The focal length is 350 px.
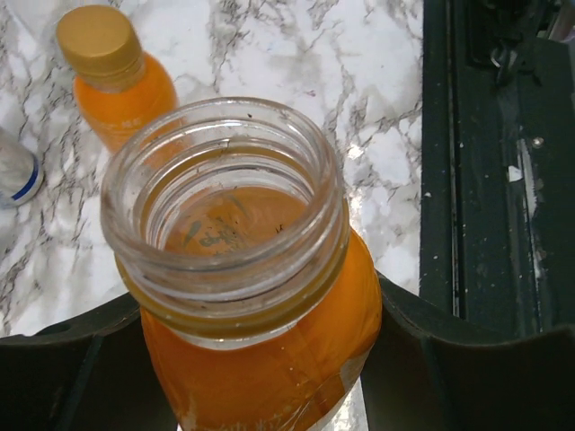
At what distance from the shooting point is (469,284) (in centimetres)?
29.0

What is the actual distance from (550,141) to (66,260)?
44.1 cm

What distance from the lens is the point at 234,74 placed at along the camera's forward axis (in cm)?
33.2

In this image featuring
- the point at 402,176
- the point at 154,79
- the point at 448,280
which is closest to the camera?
the point at 154,79

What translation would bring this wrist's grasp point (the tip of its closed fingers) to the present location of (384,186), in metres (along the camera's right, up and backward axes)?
(0.089, 0.048, -0.160)

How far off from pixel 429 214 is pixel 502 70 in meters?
0.19

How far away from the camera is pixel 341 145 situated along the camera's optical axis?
318 mm

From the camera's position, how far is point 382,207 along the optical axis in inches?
11.88

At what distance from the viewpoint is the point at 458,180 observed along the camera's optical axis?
12.78 inches

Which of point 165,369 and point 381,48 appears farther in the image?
point 381,48

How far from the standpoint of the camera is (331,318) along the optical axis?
0.07 m

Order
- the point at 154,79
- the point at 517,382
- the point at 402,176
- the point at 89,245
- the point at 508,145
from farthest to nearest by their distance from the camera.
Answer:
the point at 508,145 > the point at 402,176 > the point at 89,245 > the point at 154,79 > the point at 517,382

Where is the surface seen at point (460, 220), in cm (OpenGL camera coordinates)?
(15.1, -0.1, -31.0)

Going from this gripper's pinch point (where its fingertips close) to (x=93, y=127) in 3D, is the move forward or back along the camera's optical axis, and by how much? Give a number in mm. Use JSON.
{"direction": "forward", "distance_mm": 82}

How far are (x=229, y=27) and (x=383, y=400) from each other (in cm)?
36.2

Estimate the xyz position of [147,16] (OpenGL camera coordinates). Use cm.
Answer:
(-14.1, 20.1, -34.4)

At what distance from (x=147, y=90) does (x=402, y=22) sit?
292 mm

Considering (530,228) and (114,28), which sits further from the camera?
(530,228)

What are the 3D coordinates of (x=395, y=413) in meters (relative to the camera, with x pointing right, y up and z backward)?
(0.025, -0.045, -0.081)

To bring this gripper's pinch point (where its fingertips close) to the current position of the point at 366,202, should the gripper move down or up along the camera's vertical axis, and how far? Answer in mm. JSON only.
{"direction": "up", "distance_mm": 34}

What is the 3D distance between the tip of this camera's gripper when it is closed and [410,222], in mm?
187

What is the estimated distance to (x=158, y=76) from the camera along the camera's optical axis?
0.23 meters

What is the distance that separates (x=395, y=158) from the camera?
1.047 feet

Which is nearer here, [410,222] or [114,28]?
[114,28]

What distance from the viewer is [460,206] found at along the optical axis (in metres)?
0.32

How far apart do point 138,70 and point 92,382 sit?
19.3 centimetres

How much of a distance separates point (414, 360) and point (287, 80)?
0.31 meters
